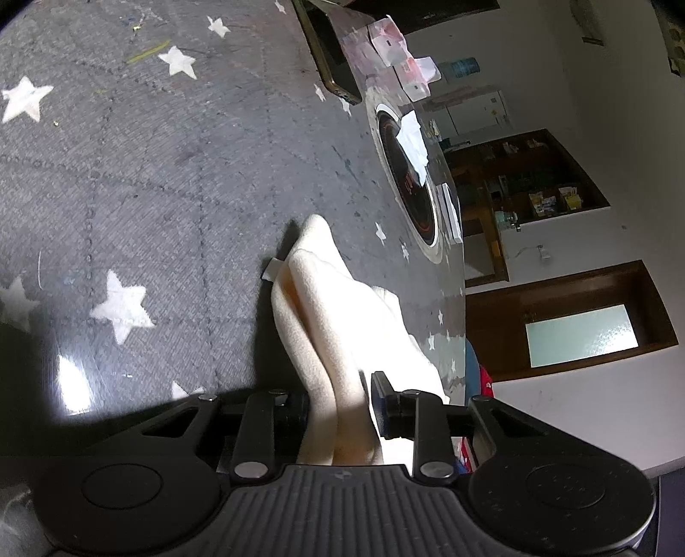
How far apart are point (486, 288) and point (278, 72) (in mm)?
2705

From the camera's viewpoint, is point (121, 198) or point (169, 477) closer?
point (169, 477)

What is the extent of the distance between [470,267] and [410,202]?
8.536 ft

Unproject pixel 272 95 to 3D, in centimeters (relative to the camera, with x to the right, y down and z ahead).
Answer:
(-5.1, -14.6, 18.8)

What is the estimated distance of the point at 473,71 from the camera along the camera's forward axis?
3.406 meters

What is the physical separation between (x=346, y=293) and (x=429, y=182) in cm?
55.9

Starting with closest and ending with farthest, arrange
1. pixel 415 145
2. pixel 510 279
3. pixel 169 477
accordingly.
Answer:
pixel 169 477 < pixel 415 145 < pixel 510 279

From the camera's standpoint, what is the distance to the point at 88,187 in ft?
0.266

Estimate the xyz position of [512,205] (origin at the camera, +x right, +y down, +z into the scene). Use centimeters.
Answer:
(191.1, -110.0, 315.2)

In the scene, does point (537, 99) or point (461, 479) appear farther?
point (537, 99)

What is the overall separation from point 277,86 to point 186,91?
9.6cm

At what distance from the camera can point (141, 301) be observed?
0.099m

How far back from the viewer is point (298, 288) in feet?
0.459

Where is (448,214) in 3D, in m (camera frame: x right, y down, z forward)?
(0.257, -0.216, 0.742)

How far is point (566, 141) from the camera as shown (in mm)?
3311

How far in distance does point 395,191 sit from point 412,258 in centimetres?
9.1

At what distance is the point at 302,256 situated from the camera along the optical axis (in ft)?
0.478

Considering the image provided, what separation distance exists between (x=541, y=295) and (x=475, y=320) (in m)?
0.647

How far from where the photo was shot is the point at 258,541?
41 millimetres

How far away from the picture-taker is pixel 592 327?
6.619 feet

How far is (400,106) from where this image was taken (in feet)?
1.879

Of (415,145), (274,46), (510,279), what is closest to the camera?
(274,46)

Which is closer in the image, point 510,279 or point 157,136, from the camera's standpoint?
point 157,136
